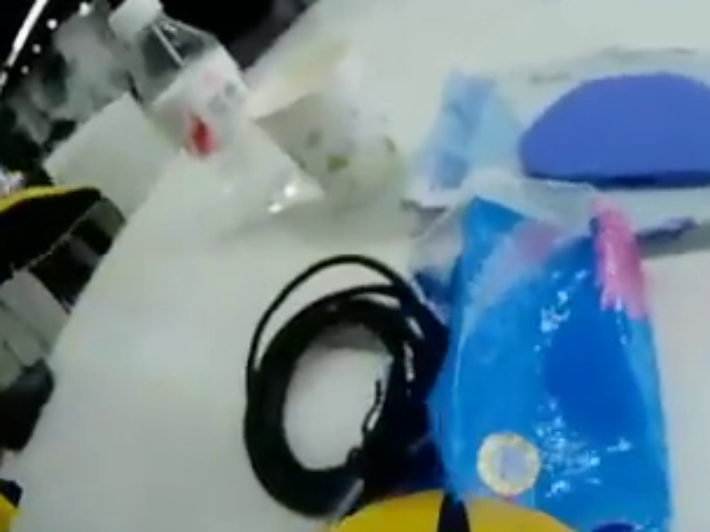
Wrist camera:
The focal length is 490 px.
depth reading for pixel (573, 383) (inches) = 5.0
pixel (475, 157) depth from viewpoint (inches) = 9.3
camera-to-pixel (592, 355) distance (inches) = 5.0
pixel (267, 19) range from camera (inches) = 29.1
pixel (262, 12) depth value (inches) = 29.0
